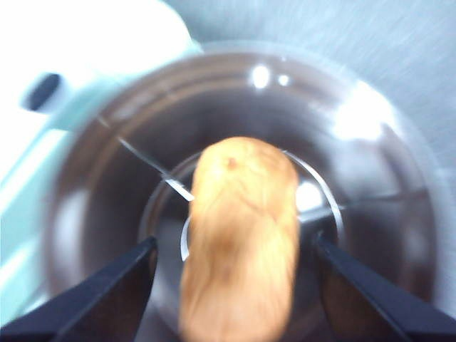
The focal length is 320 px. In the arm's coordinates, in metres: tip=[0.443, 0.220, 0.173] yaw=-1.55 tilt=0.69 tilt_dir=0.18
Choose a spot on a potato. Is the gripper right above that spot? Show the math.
Potato: pixel (238, 279)
Where the gripper would land: (236, 246)
Offset right in the image ≈ 0.001 m
Offset up in the image ≈ -0.011 m
Image right, in the arm's axes = (cos(yaw), sin(yaw)) = (cos(-1.55), sin(-1.55)) = (0.021, -1.000)
Image up, in the arm's axes = (-sin(yaw), cos(yaw)) = (1.000, 0.021)
Move = offset right · image right + offset up · image up = 0.001 · (0.021, -1.000) + (-0.011) · (1.000, 0.021) = (-0.011, -0.001) m
New position = tip + move = (0.443, 0.220) + (-0.011, -0.001) = (0.432, 0.219) m
Distance to move = √((-0.011)² + (-0.001)²) = 0.011 m
Lined up (within 0.02 m)? 0.011 < 0.02, so yes
